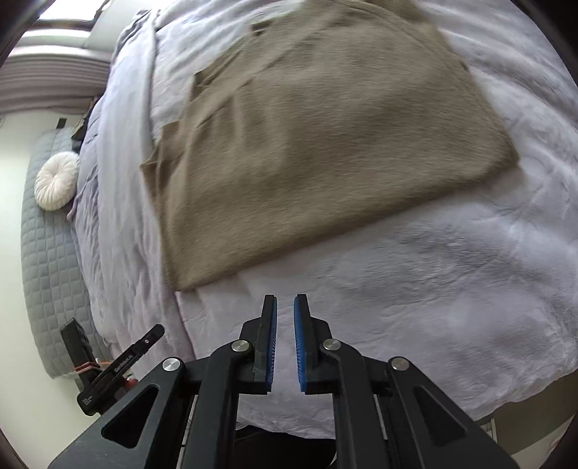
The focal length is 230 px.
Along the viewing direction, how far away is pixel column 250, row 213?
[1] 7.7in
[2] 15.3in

[1] 7.7in

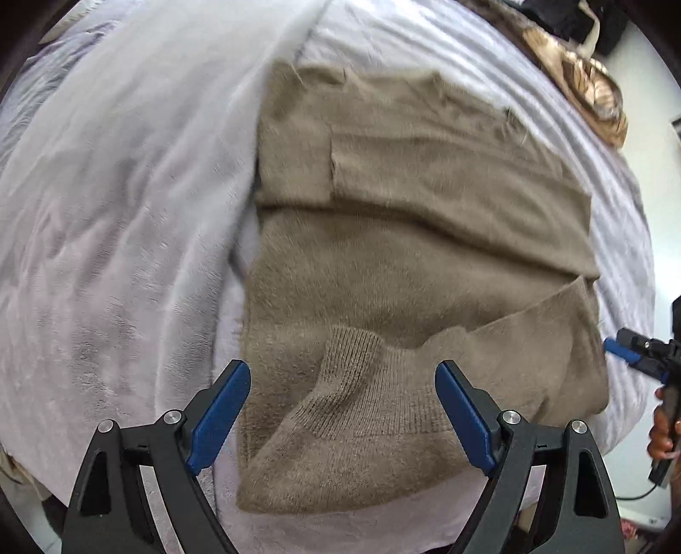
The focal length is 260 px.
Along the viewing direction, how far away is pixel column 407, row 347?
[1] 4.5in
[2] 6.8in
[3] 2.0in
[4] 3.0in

[2] 6.8in

